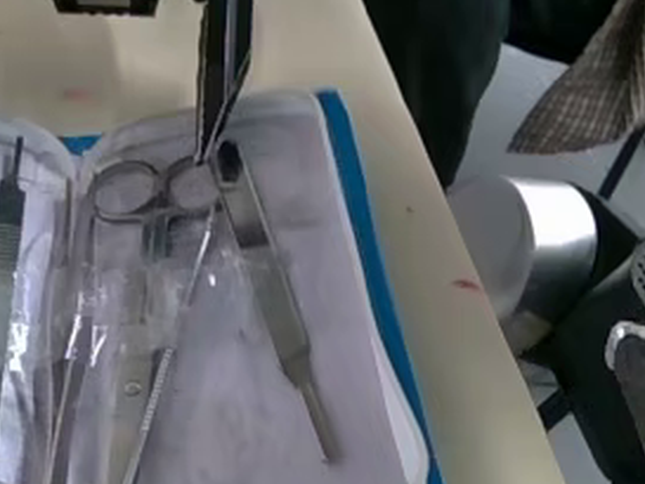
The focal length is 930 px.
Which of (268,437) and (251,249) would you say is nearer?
(268,437)

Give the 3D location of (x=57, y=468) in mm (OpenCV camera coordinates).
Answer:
(-65, 56, 221)

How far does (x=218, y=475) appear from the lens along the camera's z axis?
0.23 m

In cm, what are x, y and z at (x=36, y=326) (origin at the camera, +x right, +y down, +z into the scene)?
(-7.7, 2.3, 24.5)

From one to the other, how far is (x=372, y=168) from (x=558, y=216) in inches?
7.04

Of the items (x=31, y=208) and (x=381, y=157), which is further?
(x=381, y=157)

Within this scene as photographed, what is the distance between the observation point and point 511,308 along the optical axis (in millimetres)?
451

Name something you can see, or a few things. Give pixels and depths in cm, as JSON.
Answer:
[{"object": "pack", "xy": [74, 341], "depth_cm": 24.4}]

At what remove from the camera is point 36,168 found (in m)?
0.28

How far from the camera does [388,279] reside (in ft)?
0.95

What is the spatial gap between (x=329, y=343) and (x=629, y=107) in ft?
2.87

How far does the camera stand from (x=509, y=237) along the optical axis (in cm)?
46.5

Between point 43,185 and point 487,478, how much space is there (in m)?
0.15

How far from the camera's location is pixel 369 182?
0.32 metres

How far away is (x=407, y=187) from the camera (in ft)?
1.04

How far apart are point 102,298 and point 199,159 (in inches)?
2.18

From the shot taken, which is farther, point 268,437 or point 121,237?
point 121,237

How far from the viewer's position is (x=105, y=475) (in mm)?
224
